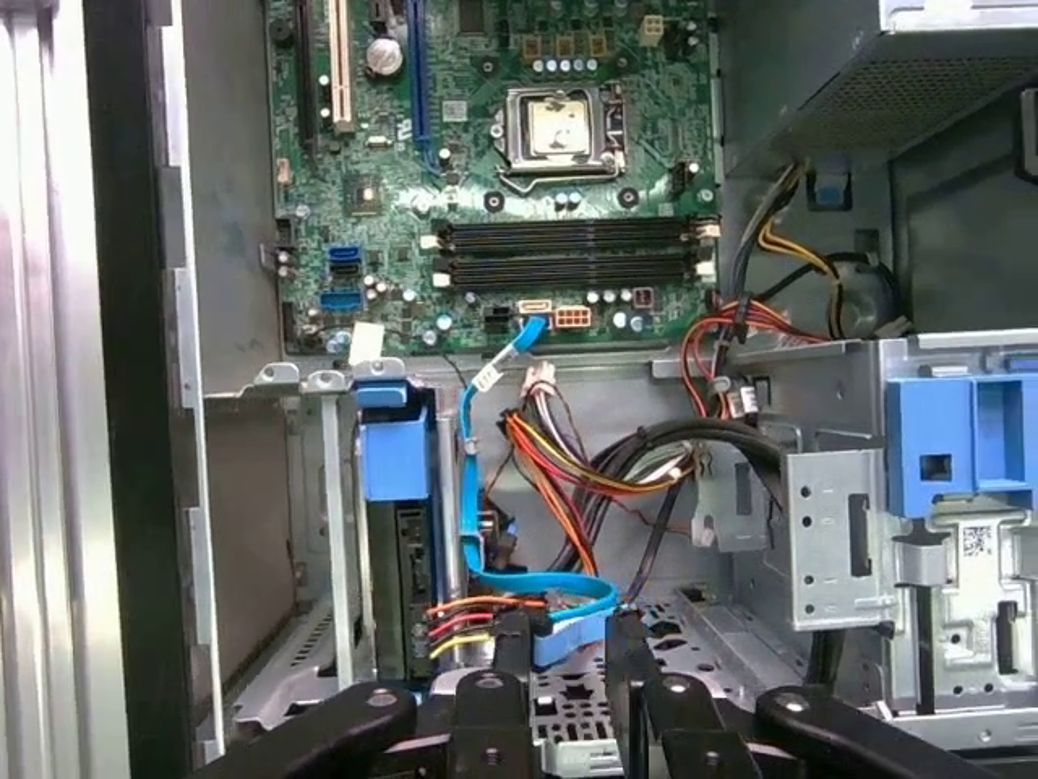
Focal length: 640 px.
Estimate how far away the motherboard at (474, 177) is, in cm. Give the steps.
Real size ≈ 24.8 cm
Edges: (276, 177), (714, 177)
Apparent size = 714 - 276 = 438 px
Depth = focal length × real size / apparent size = 640 × 24.8 / 438 = 36.2 cm
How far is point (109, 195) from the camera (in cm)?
19.9
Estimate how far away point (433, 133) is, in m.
0.362
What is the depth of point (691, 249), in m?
0.359
